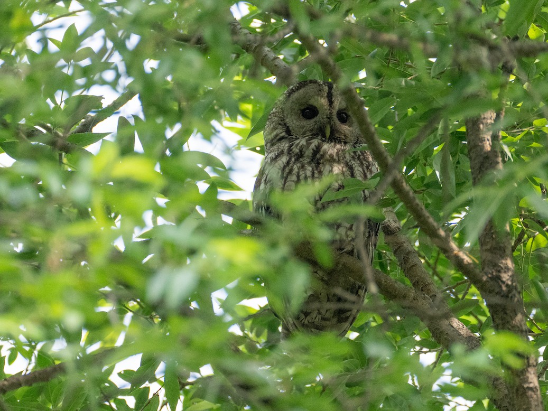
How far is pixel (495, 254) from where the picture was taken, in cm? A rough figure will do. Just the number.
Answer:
102
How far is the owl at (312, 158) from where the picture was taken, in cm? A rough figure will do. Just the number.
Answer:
140
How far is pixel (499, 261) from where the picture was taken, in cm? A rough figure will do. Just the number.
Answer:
102
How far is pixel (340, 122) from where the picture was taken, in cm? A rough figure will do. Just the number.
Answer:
148
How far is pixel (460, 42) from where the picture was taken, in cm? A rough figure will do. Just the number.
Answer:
89
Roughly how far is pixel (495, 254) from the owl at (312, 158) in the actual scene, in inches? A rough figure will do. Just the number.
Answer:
18
